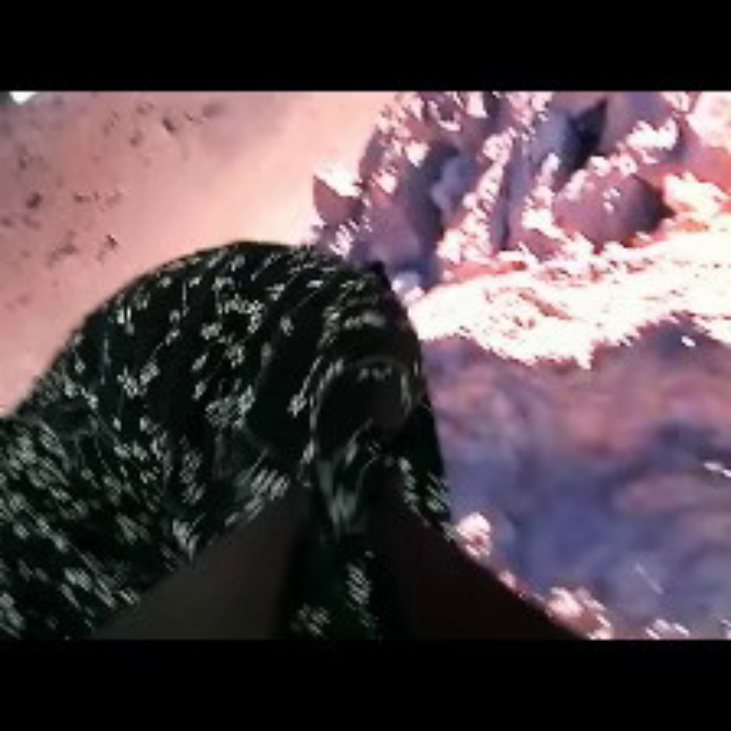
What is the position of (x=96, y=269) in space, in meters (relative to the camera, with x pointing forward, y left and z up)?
(0.472, 0.140, 0.087)

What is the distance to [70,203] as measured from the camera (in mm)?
488

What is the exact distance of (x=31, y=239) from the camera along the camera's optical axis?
1.641ft

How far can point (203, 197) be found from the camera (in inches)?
17.35

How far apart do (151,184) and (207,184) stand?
4.2cm

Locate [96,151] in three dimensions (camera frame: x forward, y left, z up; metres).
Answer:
(0.483, 0.143, 0.164)

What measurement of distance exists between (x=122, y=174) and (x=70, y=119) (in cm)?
6.3

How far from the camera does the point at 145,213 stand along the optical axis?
1.507 feet

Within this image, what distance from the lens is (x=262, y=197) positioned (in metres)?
0.422

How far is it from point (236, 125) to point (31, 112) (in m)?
0.169

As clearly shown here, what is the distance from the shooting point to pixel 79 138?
49.0 cm

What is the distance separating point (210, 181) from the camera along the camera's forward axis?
44.0 centimetres

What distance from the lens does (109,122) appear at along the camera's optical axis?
1.575 feet

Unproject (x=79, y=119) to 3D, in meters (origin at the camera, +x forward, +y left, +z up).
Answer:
(0.491, 0.156, 0.188)

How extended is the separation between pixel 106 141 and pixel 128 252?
0.260 feet

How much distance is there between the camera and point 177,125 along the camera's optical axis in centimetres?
45.6
